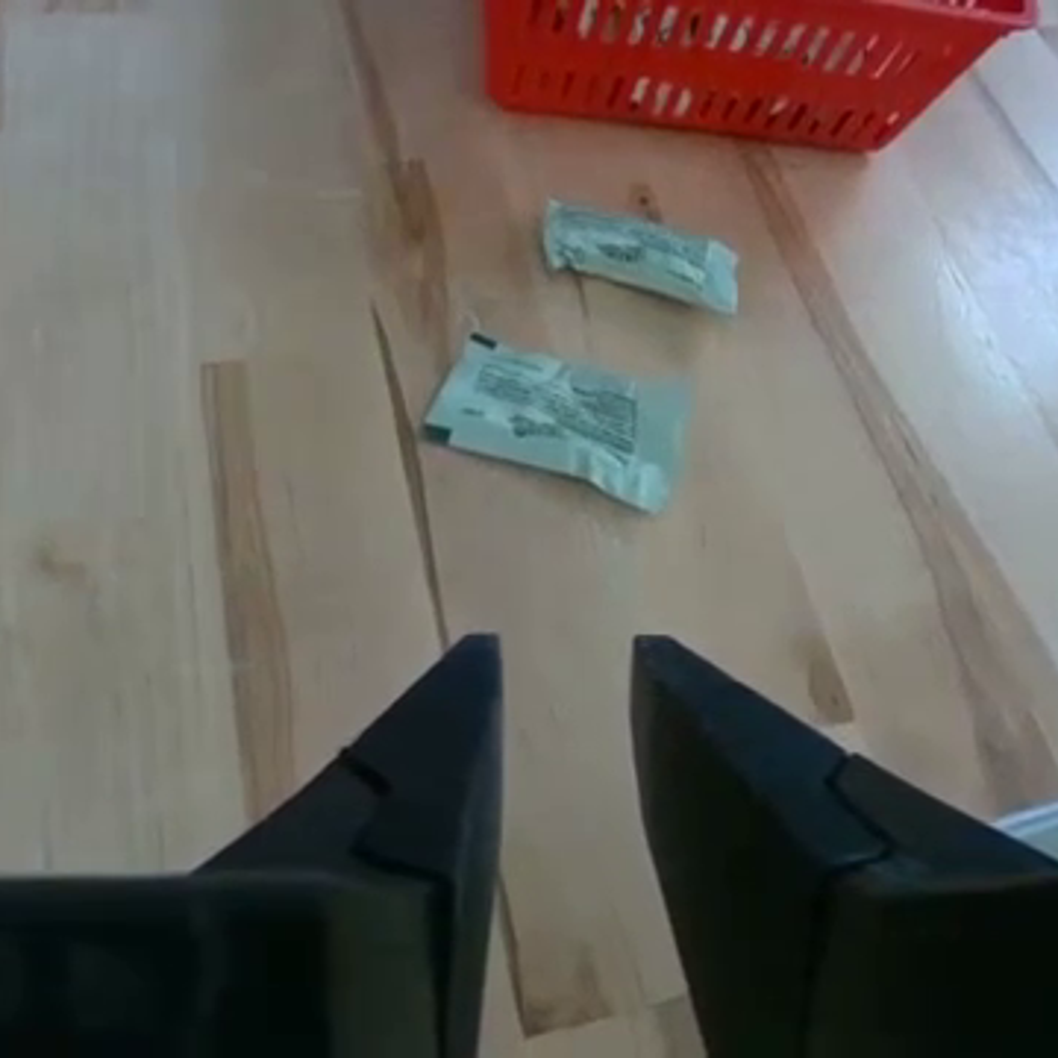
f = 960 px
<question>What length does the green-and-white packet at [533, 409] have, in centimetres? Return JSON.</question>
<answer>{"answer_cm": 5.9}</answer>
<question>What is the depth value of the basket, in centimetres? Return JSON.</question>
<answer>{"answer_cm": 26.4}</answer>
